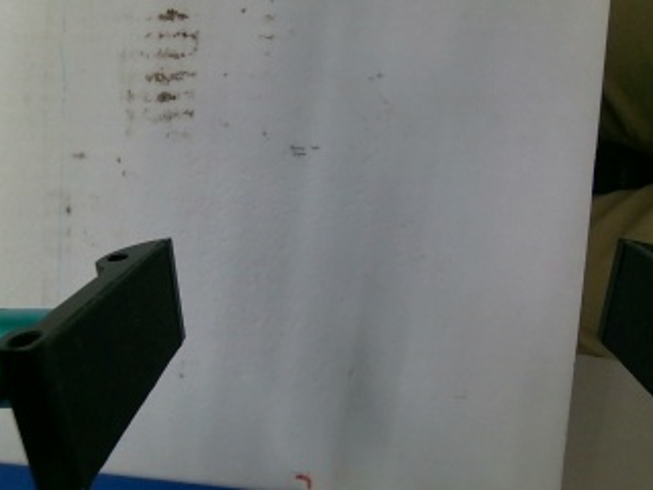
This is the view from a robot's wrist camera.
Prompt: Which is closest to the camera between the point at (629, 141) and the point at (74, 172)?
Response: The point at (74, 172).

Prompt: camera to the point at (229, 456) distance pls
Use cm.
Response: 25.9 centimeters.

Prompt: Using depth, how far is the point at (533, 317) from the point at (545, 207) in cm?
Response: 6.1 centimeters.

